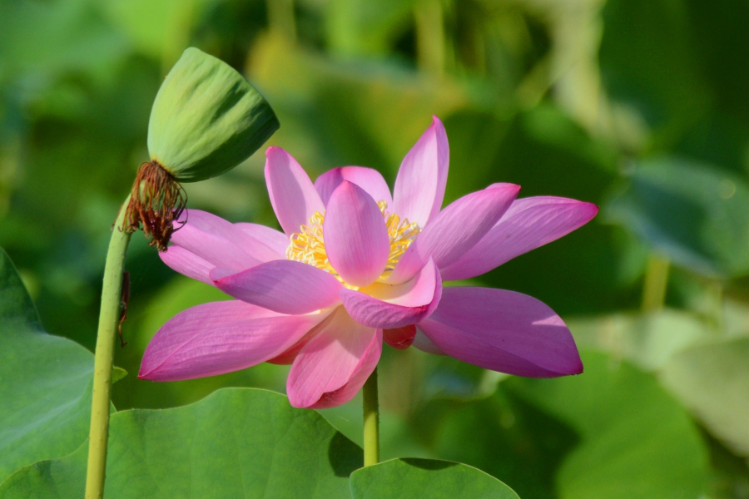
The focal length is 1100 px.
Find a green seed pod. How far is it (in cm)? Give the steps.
Position in the image: (194, 139)
Edge pixels: (134, 230), (234, 71)
Span in pixels = √((234 - 134)² + (230 - 71)²) = 188 px
Physical span ≈ 7.7 cm
Depth = focal length · physical span / span in pixels = 1100 · 7.7 / 188 = 45.1 cm
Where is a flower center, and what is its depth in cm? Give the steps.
Position in the image: (316, 243)
Edge pixels: (286, 249), (418, 234)
Span in pixels = √((418 - 286)² + (249 - 234)²) = 133 px
Physical span ≈ 7.2 cm
Depth = focal length · physical span / span in pixels = 1100 · 7.2 / 133 = 59.5 cm
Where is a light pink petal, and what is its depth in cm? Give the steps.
Position in the image: (220, 339)
Edge pixels: (143, 358), (324, 316)
Span in pixels = √((324 - 143)² + (358 - 316)²) = 186 px
Physical span ≈ 8.5 cm
Depth = focal length · physical span / span in pixels = 1100 · 8.5 / 186 = 50.3 cm
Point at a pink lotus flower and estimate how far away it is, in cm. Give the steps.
Position in the image: (364, 280)
Edge pixels: (155, 337), (594, 214)
Span in pixels = √((594 - 155)² + (337 - 214)²) = 456 px
Physical span ≈ 21.5 cm
Depth = focal length · physical span / span in pixels = 1100 · 21.5 / 456 = 51.9 cm
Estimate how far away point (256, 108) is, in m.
0.451
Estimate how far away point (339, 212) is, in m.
0.506
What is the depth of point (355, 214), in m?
0.505
